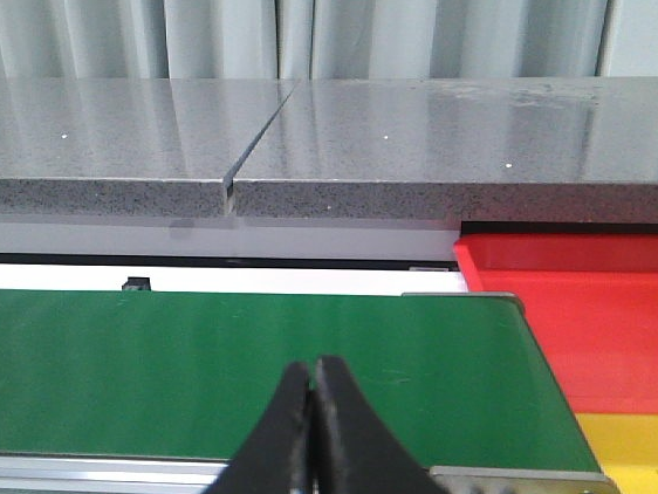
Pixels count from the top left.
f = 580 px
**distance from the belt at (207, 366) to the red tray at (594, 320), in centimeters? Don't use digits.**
thirty-four centimetres

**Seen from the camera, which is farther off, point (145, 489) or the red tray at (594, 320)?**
the red tray at (594, 320)

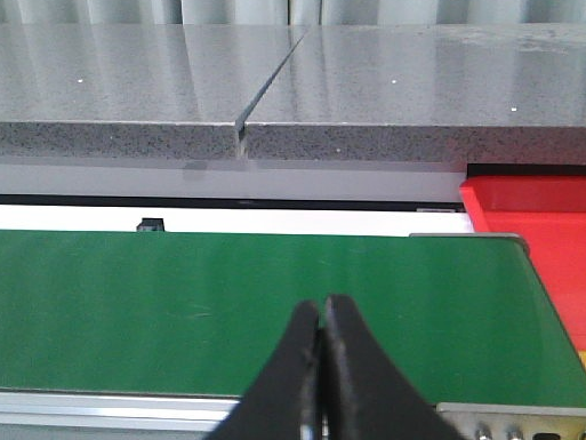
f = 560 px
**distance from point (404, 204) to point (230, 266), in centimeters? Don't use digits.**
twenty-seven centimetres

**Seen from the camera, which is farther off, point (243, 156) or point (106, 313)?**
point (243, 156)

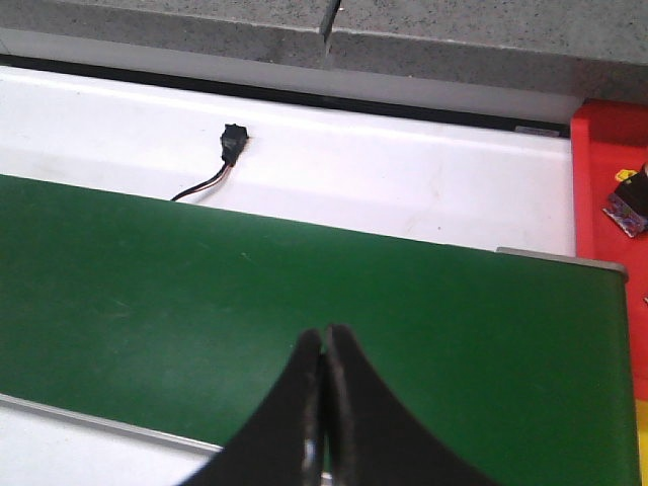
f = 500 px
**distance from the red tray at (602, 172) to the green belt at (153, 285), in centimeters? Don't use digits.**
thirty-seven centimetres

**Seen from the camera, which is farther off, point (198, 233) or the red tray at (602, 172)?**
the red tray at (602, 172)

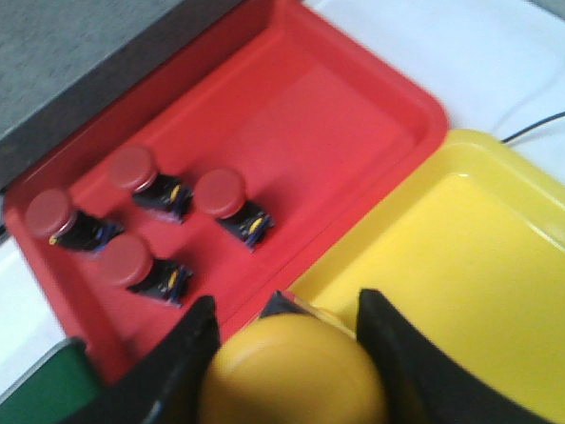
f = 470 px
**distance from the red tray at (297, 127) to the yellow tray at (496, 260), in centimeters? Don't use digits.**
twenty centimetres

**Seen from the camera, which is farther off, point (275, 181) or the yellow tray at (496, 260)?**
point (275, 181)

